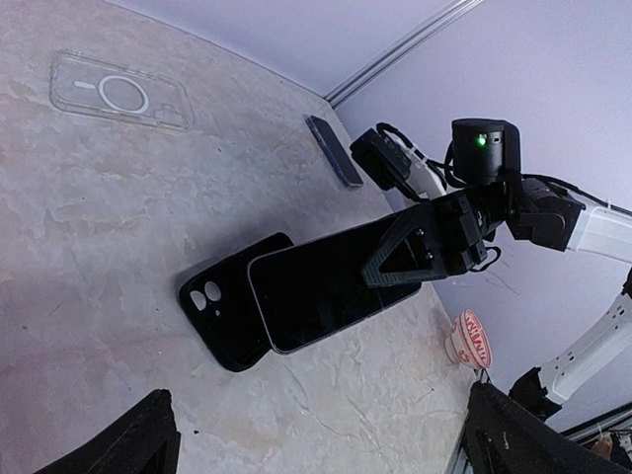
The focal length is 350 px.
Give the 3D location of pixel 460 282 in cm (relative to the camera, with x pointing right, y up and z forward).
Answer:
(32.2, -10.1, 73.5)

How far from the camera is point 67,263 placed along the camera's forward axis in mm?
172

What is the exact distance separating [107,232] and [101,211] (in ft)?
0.054

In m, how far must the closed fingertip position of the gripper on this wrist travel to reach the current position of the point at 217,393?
0.145

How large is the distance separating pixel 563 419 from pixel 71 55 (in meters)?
1.065

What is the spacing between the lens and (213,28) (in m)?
0.488

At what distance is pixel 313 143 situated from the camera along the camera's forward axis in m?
0.571

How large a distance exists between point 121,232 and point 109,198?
0.092 ft

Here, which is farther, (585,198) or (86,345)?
(585,198)

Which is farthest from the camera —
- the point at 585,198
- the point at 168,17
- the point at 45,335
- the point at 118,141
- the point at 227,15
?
the point at 227,15

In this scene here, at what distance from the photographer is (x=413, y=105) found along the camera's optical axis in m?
0.766

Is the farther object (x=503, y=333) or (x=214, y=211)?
(x=503, y=333)

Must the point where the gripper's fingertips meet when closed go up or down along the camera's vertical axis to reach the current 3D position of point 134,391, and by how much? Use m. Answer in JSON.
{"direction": "down", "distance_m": 0.037}

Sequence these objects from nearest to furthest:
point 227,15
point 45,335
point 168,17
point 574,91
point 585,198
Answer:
point 45,335 → point 585,198 → point 168,17 → point 227,15 → point 574,91

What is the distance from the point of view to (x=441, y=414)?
1.434 feet

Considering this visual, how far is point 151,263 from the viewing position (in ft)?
0.735

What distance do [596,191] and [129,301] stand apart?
80.1 cm

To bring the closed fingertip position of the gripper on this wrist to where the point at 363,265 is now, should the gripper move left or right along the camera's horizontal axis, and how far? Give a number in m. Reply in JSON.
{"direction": "right", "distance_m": 0.035}

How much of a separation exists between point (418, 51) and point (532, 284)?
604 mm

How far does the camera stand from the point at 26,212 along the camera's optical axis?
6.33 inches

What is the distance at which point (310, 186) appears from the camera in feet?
1.574

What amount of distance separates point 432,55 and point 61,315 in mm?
857

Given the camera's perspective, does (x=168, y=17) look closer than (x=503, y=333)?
Yes

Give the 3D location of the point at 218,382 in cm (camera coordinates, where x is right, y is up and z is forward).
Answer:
(-6.7, -9.8, 21.6)

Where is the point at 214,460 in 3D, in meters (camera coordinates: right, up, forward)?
(-0.064, -0.138, 0.180)

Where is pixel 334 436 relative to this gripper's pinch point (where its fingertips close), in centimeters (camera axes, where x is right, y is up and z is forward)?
(1.3, -12.0, 17.3)

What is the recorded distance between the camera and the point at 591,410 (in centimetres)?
56.1
